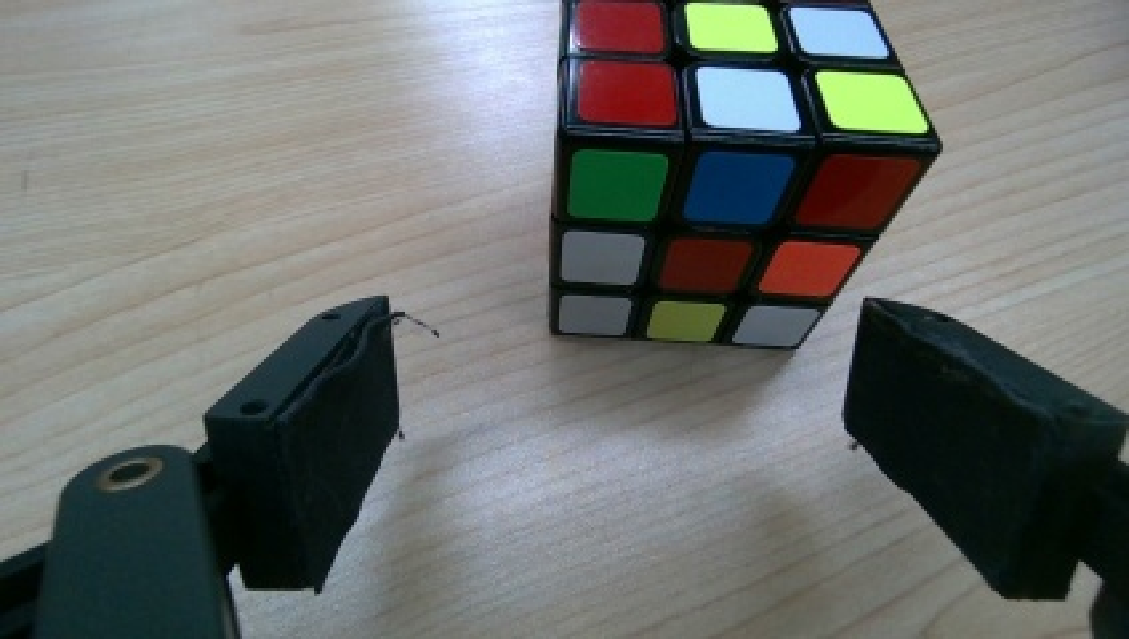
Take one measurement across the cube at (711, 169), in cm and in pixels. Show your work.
True size ≈ 4.9 cm
Edges: (554, 163), (918, 179)
Size in the image = sqrt((918 - 554)^2 + (179 - 163)^2) = 364 px
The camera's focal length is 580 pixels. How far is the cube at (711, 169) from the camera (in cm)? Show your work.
Depth = focal length * true size / size in the image = 580 * 4.9 / 364 = 7.8 cm
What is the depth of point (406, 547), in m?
0.104
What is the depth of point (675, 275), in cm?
10.9
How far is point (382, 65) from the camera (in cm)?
18.3
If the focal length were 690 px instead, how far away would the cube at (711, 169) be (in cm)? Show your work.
Depth = focal length * true size / size in the image = 690 * 4.9 / 364 = 9.3 cm
